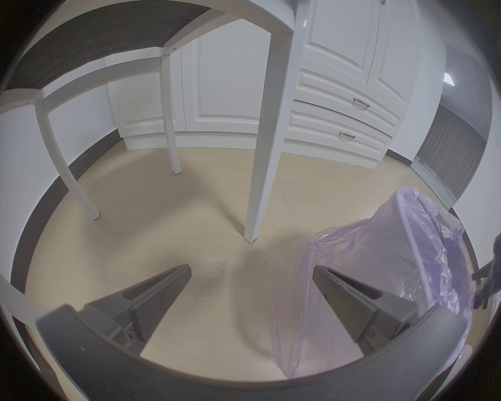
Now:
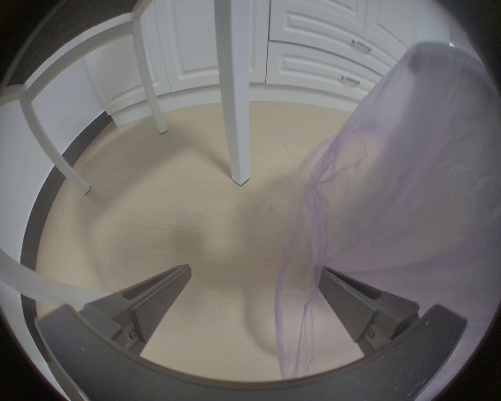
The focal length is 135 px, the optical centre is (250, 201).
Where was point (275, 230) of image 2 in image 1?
[277, 284]
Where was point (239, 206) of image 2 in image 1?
[249, 261]
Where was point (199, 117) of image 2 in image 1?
[211, 163]
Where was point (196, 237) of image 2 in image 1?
[213, 286]
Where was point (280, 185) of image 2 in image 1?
[282, 244]
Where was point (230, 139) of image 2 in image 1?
[250, 214]
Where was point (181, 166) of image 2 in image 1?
[197, 217]
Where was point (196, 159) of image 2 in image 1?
[210, 211]
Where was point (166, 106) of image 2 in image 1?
[179, 142]
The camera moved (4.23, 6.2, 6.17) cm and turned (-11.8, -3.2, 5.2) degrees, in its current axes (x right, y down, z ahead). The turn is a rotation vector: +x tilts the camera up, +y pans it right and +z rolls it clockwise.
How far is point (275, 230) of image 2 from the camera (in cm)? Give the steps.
In image 1: (277, 284)
Lens distortion: too large to triangulate
Depth ~ 20.9 cm
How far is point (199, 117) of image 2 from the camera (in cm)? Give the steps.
In image 1: (211, 163)
Lens distortion: too large to triangulate
Depth ~ 43.7 cm
